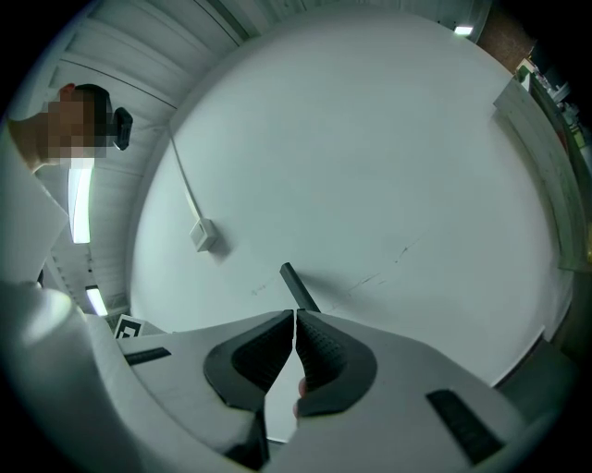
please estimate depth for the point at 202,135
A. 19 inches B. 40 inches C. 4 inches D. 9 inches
A
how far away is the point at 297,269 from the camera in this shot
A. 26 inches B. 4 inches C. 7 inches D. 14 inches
D
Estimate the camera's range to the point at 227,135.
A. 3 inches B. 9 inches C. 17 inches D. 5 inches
C
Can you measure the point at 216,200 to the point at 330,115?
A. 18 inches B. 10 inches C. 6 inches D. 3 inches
A
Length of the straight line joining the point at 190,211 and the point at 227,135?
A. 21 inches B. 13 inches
B
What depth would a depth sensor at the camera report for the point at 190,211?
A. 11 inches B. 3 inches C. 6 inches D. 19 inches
D
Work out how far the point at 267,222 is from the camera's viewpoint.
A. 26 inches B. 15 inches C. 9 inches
B
